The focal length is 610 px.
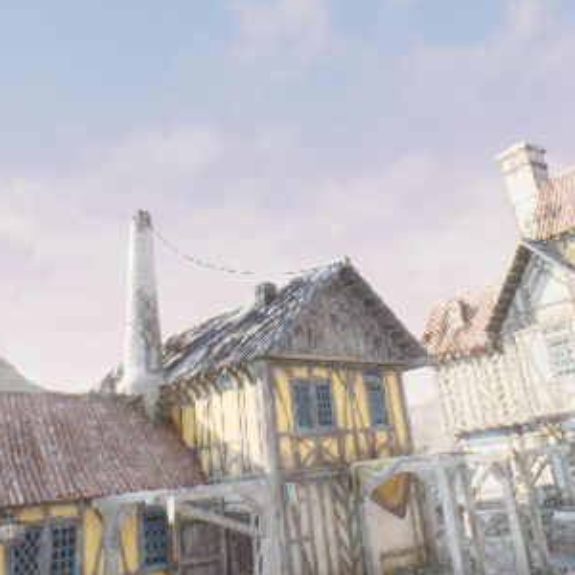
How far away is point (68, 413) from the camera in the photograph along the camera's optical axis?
690 inches

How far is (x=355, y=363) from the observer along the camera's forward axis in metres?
18.8

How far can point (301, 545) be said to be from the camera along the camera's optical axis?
621 inches

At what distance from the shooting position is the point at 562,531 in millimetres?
19181

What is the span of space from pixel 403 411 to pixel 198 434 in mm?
6438

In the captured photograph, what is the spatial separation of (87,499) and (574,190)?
19389 millimetres

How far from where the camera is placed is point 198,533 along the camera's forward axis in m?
16.8

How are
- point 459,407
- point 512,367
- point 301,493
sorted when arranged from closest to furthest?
point 301,493 → point 512,367 → point 459,407

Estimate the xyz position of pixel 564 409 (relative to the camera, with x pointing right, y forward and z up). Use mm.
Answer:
(9151, 21005, -3976)

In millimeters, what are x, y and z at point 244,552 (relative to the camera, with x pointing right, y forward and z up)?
(-1479, 21252, -8815)

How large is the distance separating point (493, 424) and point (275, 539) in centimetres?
1234

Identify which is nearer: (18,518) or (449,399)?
(18,518)

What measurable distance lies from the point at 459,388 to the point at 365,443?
9049 mm

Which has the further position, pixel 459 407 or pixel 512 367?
pixel 459 407

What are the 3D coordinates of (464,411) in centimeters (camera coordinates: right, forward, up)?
(716, 2562, -495)

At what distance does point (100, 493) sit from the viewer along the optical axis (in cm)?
1546

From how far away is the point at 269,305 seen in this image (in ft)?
63.7

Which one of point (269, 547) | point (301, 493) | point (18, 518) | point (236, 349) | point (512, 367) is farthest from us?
point (512, 367)

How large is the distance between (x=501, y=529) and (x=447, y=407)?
15.9 ft

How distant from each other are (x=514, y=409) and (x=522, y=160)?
10.00 meters

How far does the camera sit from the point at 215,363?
17.4 meters

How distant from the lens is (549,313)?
21915 millimetres

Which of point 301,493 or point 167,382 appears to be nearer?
point 301,493
